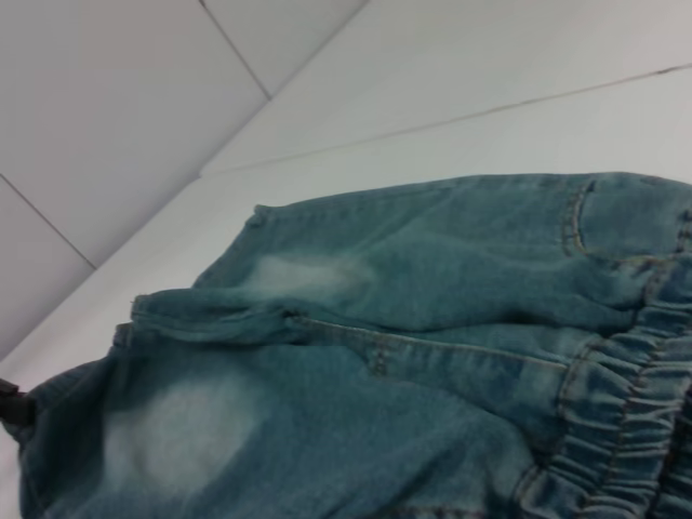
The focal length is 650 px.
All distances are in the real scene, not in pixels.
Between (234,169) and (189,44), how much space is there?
0.795ft

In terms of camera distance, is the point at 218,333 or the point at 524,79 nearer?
the point at 218,333

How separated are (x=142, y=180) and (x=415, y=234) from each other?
0.648m

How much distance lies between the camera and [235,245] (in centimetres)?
66.3

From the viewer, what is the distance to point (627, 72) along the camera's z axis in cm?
48.7

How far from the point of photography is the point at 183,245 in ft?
2.547

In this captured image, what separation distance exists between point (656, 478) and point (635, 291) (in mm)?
85

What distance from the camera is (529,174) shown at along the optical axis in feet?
1.399

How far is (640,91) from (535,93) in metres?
0.105

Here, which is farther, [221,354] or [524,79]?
[524,79]

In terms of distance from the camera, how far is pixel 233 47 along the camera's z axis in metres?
1.048

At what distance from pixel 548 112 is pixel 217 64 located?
2.186ft

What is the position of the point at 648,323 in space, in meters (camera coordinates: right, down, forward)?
(0.122, 0.026, 0.273)

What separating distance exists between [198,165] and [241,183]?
0.221 m

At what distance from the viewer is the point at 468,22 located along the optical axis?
796 millimetres

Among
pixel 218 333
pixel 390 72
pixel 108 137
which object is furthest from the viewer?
pixel 108 137

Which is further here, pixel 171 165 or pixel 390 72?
pixel 171 165

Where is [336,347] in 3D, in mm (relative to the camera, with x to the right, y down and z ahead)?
(-10, 53, 403)

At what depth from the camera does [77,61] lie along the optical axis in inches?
35.62

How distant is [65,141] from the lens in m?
0.902

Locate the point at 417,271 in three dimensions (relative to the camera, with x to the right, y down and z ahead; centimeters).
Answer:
(4.0, 0.7, 39.7)

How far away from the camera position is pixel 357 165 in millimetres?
655

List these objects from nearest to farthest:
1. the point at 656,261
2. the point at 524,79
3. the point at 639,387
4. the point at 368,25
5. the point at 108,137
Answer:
the point at 639,387, the point at 656,261, the point at 524,79, the point at 108,137, the point at 368,25
